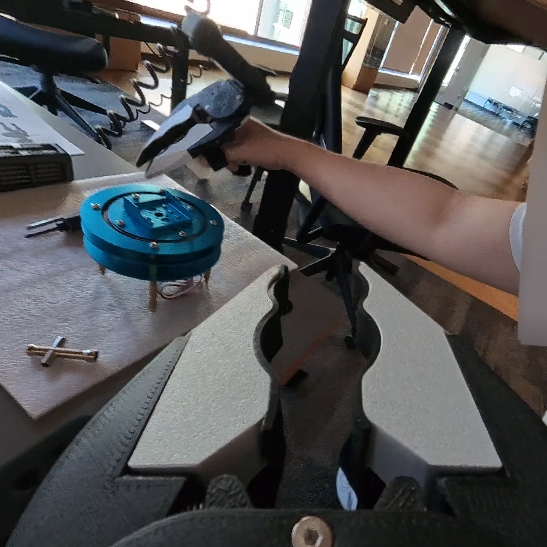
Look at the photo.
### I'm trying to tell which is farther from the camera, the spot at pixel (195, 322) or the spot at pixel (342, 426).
the spot at pixel (342, 426)

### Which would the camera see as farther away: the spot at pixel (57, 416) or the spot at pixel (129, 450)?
the spot at pixel (57, 416)

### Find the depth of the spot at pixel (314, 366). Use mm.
1271 mm

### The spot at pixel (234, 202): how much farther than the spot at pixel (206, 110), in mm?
1616 mm

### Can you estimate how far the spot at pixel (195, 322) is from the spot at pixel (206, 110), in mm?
272 mm

